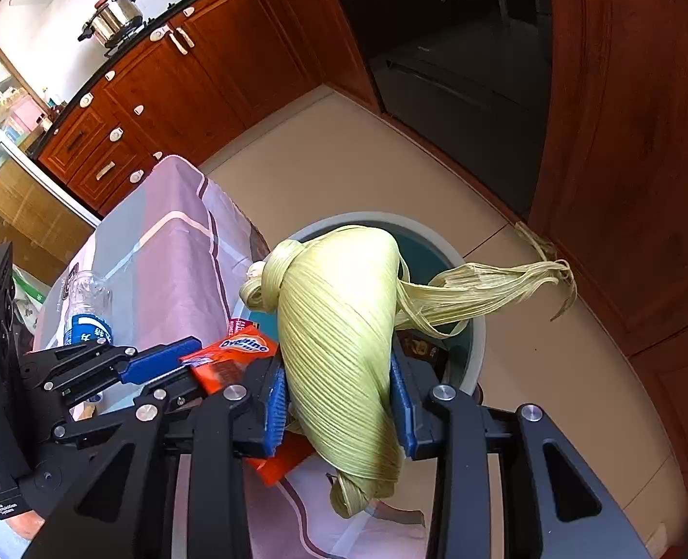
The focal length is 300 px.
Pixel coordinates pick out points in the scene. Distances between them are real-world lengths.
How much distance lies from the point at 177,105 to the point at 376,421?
132.8 centimetres

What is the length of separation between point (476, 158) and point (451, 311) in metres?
0.59

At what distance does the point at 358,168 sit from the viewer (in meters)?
0.94

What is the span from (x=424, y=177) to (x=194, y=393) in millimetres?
848

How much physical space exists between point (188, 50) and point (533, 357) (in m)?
1.47

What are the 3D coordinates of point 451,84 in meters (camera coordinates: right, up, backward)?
(0.213, 0.377, -0.464)

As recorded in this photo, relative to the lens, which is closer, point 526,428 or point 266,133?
point 526,428

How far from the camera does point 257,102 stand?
110.2 centimetres

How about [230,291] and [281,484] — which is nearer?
[281,484]

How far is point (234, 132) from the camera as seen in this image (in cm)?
116.2

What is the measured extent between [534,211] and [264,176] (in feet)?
3.17

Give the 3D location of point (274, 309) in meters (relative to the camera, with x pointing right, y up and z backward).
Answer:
(-0.027, -0.012, -0.115)

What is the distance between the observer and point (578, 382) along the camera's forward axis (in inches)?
18.28

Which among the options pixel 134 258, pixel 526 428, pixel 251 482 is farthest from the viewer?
pixel 134 258

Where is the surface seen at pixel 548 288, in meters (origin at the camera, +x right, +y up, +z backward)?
(0.474, -0.029, -0.573)

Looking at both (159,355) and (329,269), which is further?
(159,355)

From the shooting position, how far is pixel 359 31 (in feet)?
1.91

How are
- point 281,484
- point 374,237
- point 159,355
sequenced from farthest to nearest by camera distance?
point 281,484 > point 159,355 > point 374,237

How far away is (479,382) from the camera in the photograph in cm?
55.7

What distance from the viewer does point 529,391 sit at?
0.51m

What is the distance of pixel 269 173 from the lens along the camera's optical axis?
43.11 inches

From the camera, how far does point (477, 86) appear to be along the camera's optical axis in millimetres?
401

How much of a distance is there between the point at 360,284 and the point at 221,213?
440 millimetres
